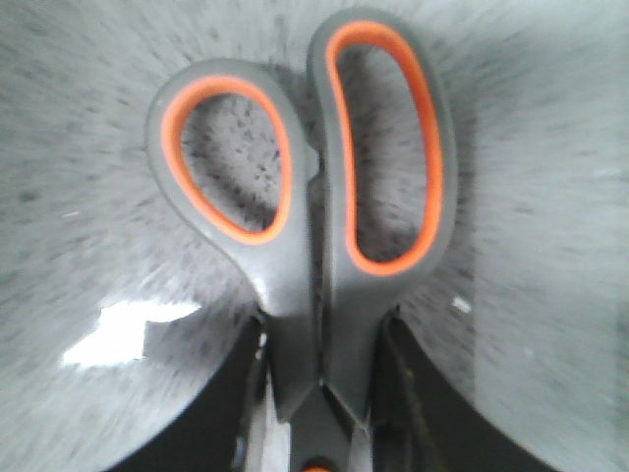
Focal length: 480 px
The spot at (x=86, y=194) closer than the spot at (x=504, y=458)?
a: Yes b: No
b
what depth is the scissors at pixel (x=340, y=218) at
a: 0.115m b: 0.032m c: 0.218m d: 0.060m
a
Is it the case that the spot at (x=413, y=267) is closer to the camera than the spot at (x=590, y=443)?
a: No b: Yes
b
What's the distance to the spot at (x=190, y=51) from the camera position?
a: 0.031m b: 0.061m c: 0.122m d: 0.015m
c
How far back from the lens is the spot at (x=320, y=143)?
a: 0.028m b: 0.123m c: 0.257m d: 0.059m
b
Work out how far the scissors at pixel (x=340, y=218) is from the spot at (x=320, y=143).
0.022m.
I need the actual distance from the spot at (x=190, y=51) to the spot at (x=86, y=194), not the on-screen one.
a: 0.083m b: 0.044m
b
